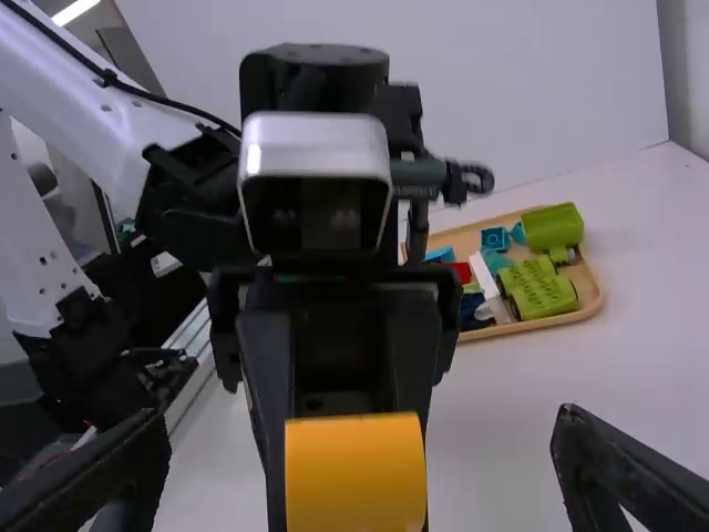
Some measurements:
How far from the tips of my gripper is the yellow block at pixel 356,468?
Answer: 0.8 centimetres
